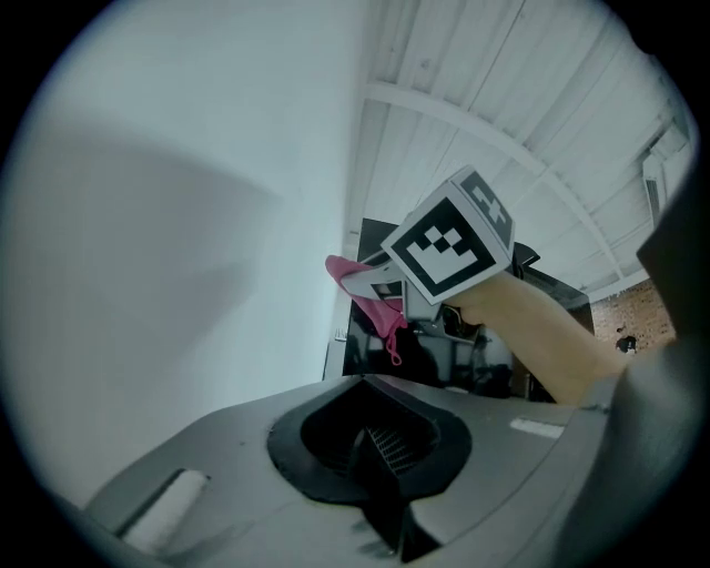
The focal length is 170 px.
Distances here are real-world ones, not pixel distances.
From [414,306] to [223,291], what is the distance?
0.184 meters

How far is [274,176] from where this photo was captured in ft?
0.601

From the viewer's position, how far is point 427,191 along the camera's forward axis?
1445 mm

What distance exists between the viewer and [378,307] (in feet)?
0.731

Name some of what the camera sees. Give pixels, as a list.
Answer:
- white panelled ceiling (556, 79)

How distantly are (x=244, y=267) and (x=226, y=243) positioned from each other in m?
0.042

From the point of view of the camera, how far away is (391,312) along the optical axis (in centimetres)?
21.4

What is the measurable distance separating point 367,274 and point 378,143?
146.0 centimetres

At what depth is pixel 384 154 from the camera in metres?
1.187

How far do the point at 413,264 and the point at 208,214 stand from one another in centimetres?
16.6

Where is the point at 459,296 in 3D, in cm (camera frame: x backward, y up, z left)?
(-14.0, -1.0, -9.3)

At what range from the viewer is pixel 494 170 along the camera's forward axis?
1.043 m

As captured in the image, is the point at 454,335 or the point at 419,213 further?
the point at 454,335

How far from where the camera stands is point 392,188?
1.490m

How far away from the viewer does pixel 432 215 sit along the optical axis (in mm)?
98

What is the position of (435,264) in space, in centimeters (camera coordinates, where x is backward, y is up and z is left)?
(-11.3, 1.5, -5.5)

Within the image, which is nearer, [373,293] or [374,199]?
[373,293]

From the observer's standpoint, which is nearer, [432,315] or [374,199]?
[432,315]
